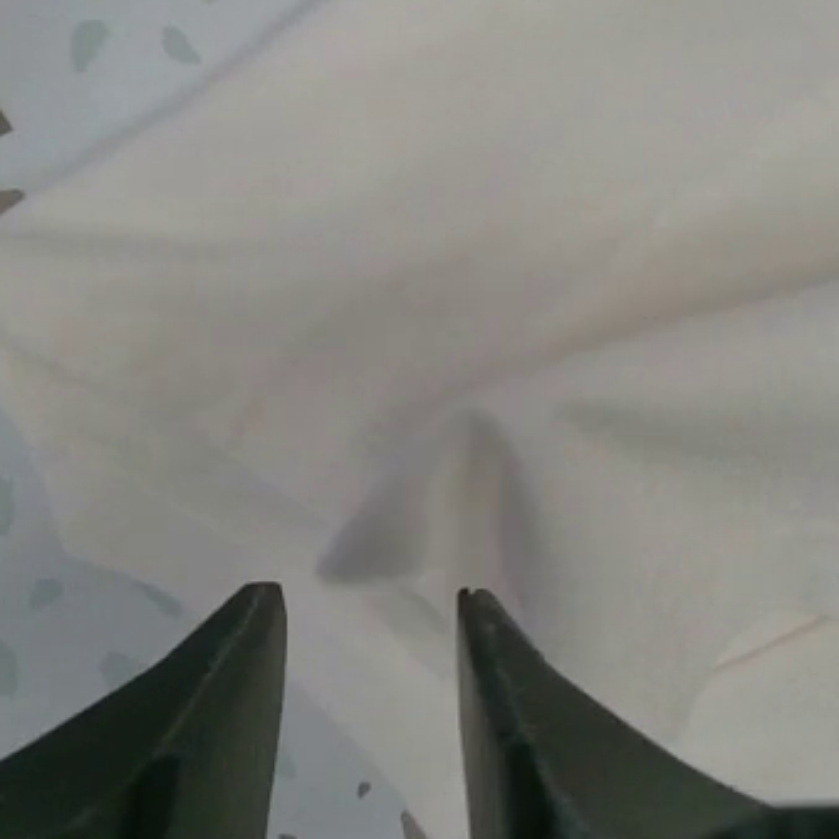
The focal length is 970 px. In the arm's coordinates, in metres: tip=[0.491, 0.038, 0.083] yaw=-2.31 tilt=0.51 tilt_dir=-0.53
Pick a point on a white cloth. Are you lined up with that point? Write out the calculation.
White cloth: at (689, 268)
Where the gripper would land: (414, 456)
Error right in the image ~ 0.055 m
Error up in the image ~ 0.042 m
Image right, in the arm's axes = (cos(yaw), sin(yaw)) = (cos(-2.31), sin(-2.31)) = (-0.674, -0.739)
Image up, in the arm's axes = (-sin(yaw), cos(yaw)) = (0.739, -0.674)
Move = error right * image right + error up * image up = 0.055 * (-0.674, -0.739) + 0.042 * (0.739, -0.674) = (-0.006, -0.069) m
New position = tip + move = (0.491, 0.038) + (-0.006, -0.069) = (0.485, -0.031) m
Length of the move = sqrt((-0.006)**2 + (-0.069)**2) = 0.069 m
Lined up (within 0.02 m)? 0.069 >= 0.02, so no
